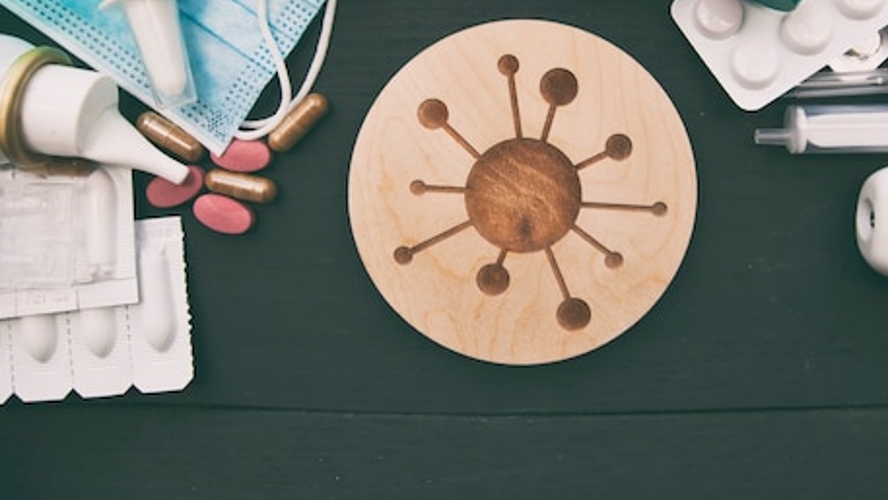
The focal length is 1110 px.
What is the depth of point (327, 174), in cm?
33.8
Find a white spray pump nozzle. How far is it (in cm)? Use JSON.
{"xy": [86, 123], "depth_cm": 31.3}
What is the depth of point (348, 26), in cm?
33.9
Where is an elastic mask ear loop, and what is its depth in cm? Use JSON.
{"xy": [327, 22], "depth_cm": 33.4}
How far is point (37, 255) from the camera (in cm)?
32.9
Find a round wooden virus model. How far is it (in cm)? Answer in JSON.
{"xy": [521, 193], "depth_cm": 32.6}
